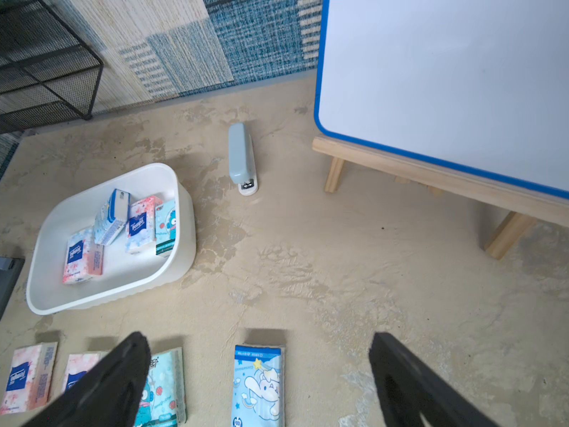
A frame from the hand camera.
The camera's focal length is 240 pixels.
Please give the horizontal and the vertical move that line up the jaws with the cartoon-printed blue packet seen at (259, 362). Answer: Left: 0.0 inches, down: 6.2 inches
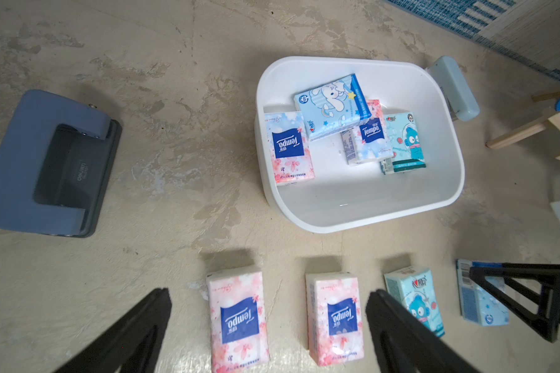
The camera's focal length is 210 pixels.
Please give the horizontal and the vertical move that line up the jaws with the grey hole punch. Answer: Left: 7.0 inches, up: 0.8 inches
